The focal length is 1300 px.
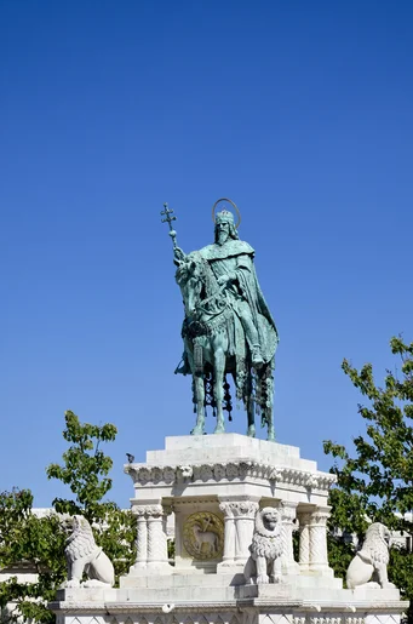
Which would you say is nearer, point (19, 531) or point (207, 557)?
point (207, 557)

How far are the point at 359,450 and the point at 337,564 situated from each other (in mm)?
3827

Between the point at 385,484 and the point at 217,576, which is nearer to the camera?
the point at 217,576

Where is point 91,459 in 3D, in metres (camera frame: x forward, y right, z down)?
(37.16, -3.29, 4.22)

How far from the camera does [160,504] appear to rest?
26.1 metres

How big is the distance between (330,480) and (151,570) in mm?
4712

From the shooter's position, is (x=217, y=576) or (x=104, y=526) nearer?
(x=217, y=576)

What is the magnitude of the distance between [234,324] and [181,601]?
5816 millimetres

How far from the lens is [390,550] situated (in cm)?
3736

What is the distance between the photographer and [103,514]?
36.8 metres

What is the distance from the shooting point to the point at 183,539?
86.2 feet

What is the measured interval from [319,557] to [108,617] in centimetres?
518

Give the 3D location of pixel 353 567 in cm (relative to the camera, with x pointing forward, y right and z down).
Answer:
(2815, 317, 553)

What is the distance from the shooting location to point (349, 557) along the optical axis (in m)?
36.4

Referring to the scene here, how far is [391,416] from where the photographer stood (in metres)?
38.5

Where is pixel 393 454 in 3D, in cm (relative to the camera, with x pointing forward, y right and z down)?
(3764, 540, 414)

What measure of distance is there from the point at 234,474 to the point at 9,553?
554 inches

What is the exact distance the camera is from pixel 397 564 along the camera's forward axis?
3611cm

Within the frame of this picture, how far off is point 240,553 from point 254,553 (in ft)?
4.92

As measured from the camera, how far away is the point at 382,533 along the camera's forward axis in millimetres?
28401

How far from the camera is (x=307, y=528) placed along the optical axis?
28514 millimetres
